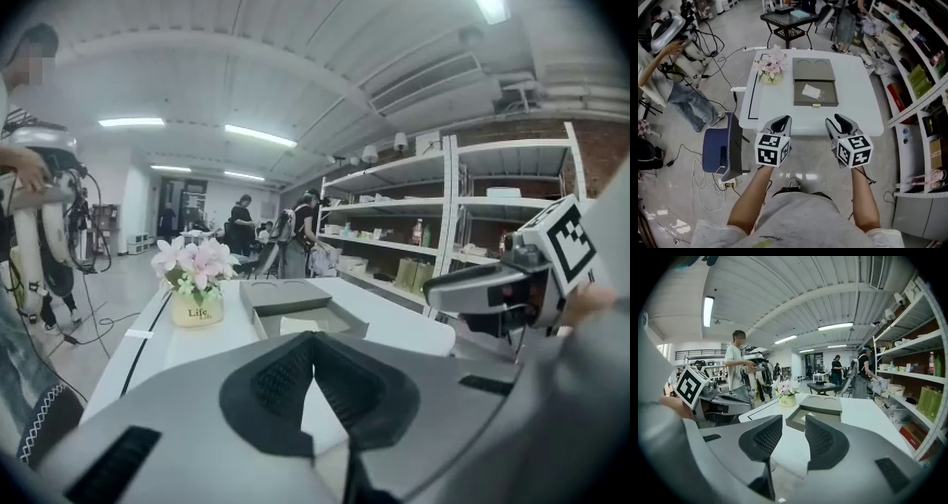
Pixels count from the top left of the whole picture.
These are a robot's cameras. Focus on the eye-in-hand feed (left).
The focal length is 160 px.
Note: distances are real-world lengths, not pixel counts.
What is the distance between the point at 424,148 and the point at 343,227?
1426 mm

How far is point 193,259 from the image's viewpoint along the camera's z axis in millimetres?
255

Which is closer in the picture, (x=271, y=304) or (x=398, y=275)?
(x=271, y=304)

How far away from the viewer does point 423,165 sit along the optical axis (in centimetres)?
140.7

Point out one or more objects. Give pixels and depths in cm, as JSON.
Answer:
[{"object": "container", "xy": [332, 319], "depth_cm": 43.3}]

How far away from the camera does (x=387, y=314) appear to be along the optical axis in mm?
513

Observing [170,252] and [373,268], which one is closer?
[170,252]

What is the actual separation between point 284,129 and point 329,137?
0.863 meters

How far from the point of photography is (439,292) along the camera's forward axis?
0.518ft

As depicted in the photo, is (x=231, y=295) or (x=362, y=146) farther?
(x=362, y=146)

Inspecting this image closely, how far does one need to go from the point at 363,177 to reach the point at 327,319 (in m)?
2.121

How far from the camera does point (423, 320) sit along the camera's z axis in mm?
476

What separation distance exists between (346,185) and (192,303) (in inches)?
106.21

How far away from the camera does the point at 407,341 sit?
355 millimetres

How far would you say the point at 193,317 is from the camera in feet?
0.928

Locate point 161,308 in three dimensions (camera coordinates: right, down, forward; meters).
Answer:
(-0.394, 0.145, 0.315)

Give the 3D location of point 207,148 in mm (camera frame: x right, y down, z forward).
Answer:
(-2616, -2595, 3212)

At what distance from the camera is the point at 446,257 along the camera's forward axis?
1108 mm
